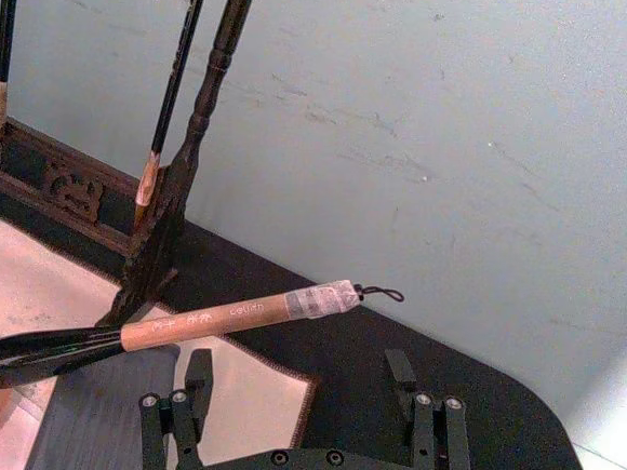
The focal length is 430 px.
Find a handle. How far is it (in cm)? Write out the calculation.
Pixel: (335, 297)
Edge pixels: (121, 341), (357, 293)
Size in pixels = sqrt((357 - 121)^2 + (341 - 293)^2) = 241 px
Real size ≈ 11.5 cm
Distance from the camera = focal length * real size / size in pixels = 430 * 11.5 / 241 = 20.5 cm
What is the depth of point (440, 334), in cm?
46.3
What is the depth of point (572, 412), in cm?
45.0
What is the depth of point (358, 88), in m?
0.400
